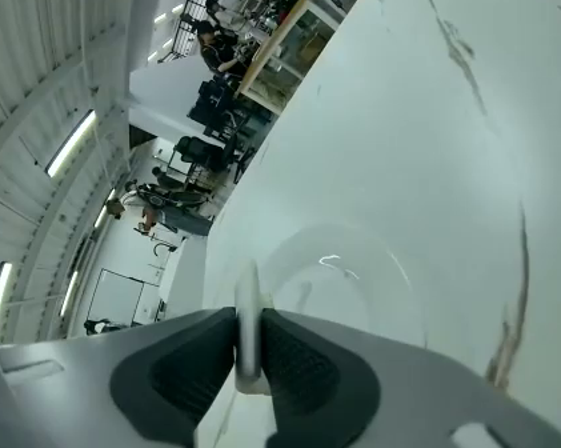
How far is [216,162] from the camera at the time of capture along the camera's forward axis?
2.81 meters

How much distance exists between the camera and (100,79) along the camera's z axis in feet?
6.68

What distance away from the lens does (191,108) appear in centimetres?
372.3

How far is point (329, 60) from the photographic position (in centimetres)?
25.6

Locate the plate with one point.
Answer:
[365, 274]

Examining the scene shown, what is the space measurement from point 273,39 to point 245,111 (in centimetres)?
195.2

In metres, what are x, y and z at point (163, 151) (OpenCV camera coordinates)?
(-3.041, -1.899, 4.537)

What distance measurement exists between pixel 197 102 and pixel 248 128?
158.0 centimetres

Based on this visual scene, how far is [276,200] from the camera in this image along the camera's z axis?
263 millimetres

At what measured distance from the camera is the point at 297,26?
2049 mm

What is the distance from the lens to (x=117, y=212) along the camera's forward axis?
190.5cm

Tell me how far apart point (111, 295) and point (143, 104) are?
3.92 metres

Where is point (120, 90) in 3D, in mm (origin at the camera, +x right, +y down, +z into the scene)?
(-2944, -2519, 2618)

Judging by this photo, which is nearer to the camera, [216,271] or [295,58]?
[216,271]

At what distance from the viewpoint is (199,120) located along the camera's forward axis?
12.466 feet

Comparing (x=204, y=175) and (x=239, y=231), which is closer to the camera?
(x=239, y=231)

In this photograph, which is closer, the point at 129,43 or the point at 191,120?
the point at 129,43

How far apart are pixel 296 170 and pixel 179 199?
2.30 meters
